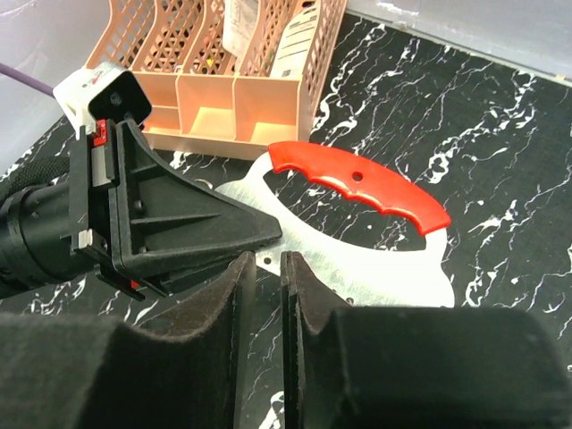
The estimated depth of the surface at [404, 220] from the camera is 40 centimetres.
Of the surface at [355, 136] and the surface at [229, 320], the more distant from the viewpoint is the surface at [355, 136].
Judging by eye, the surface at [132, 194] is 19 centimetres from the camera.
The surface at [229, 320] and the surface at [355, 136] are 41 centimetres apart.
